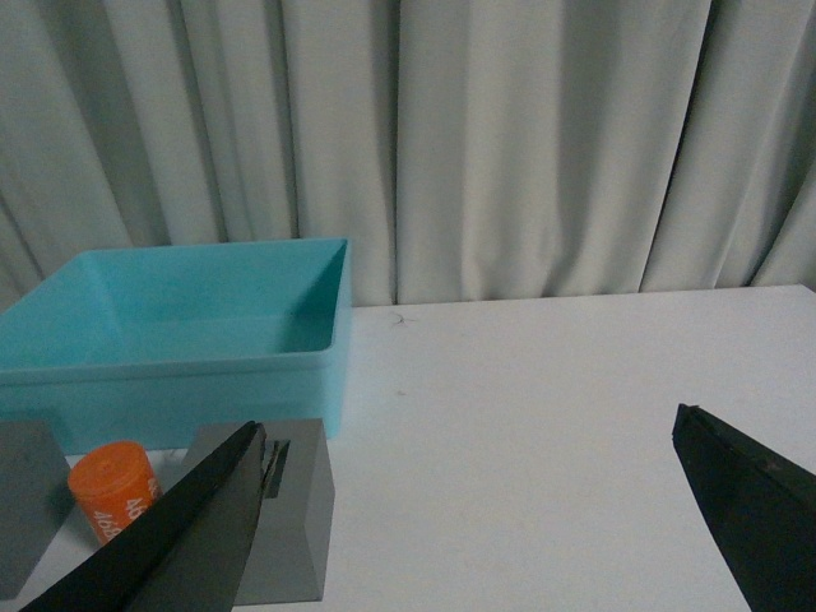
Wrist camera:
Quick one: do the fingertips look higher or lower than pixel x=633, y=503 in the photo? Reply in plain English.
The fingertips are higher in the photo.
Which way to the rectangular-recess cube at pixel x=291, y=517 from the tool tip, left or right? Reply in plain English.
Horizontally, the rectangular-recess cube at pixel x=291, y=517 is offset from the gripper to the left.
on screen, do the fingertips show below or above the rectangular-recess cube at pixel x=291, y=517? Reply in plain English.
In the image, the fingertips are above the rectangular-recess cube at pixel x=291, y=517.
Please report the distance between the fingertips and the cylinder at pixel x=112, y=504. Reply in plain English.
The cylinder at pixel x=112, y=504 lies roughly 315 millimetres from the fingertips.
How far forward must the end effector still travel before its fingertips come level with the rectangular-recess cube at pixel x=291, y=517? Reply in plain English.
Along where the gripper points, the separation between its tips and the rectangular-recess cube at pixel x=291, y=517 is 121 millimetres.
